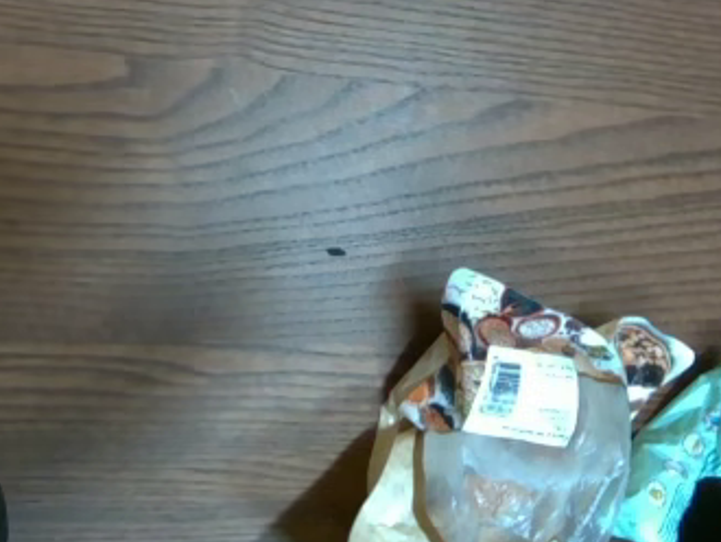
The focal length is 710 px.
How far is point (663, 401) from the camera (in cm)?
36.7
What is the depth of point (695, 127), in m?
0.362
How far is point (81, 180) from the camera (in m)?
0.300
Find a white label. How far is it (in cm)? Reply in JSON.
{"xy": [525, 396], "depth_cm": 29.2}
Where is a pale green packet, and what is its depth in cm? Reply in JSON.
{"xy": [715, 433], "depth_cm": 34.9}
